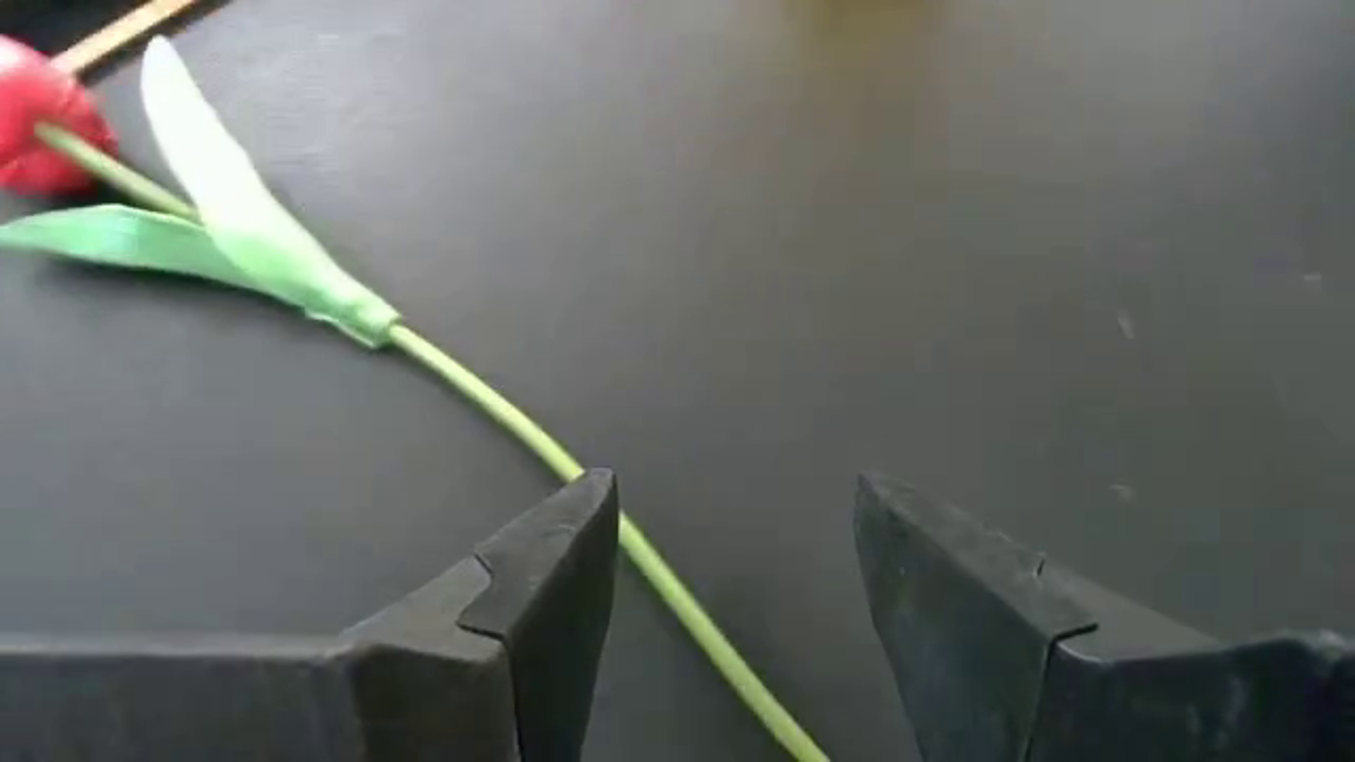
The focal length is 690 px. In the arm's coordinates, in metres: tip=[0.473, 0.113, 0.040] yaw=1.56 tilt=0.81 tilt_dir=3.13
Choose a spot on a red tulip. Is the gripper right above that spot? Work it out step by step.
Red tulip: pixel (318, 297)
Spot straight below the gripper: (731, 560)
Error right in the picture ~ -0.095 m
Error up in the picture ~ 0.058 m
Picture right, in the arm's axes = (cos(yaw), sin(yaw)) = (cos(1.56), sin(1.56)) = (0.011, 1.000)
Picture up, in the arm's axes = (-sin(yaw), cos(yaw)) = (-1.000, 0.011)
Move = error right * picture right + error up * picture up = -0.095 * (0.011, 1.000) + 0.058 * (-1.000, 0.011) = (-0.059, -0.094) m
Target = tip + move = (0.473, 0.113) + (-0.059, -0.094) = (0.414, 0.019) m
Length of the move = sqrt((-0.059)**2 + (-0.094)**2) = 0.111 m
Lined up (within 0.02 m)? 0.111 >= 0.02, so no
